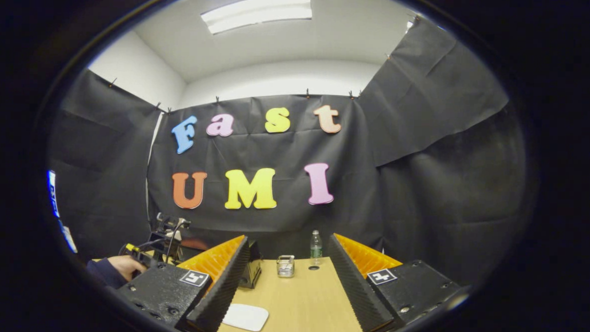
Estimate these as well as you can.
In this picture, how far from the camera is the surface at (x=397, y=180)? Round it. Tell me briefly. Close to 0.83 m.
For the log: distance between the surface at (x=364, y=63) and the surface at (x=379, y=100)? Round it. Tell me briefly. 2.01 m or so.
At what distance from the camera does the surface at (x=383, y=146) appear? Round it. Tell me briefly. Around 0.97 m.
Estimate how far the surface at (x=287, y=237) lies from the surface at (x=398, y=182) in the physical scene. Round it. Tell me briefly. roughly 0.80 m
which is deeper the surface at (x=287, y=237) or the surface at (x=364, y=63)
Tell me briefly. I'd go with the surface at (x=364, y=63).
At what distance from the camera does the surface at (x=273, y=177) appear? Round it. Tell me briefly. It's roughly 1.08 m from the lens.
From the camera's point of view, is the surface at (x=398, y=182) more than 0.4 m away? yes
